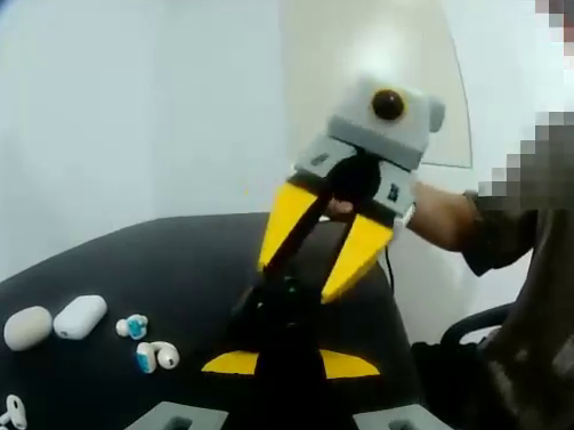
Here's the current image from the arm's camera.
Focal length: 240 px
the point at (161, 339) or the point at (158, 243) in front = point at (161, 339)
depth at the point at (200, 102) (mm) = 714
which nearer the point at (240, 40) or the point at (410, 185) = point at (410, 185)
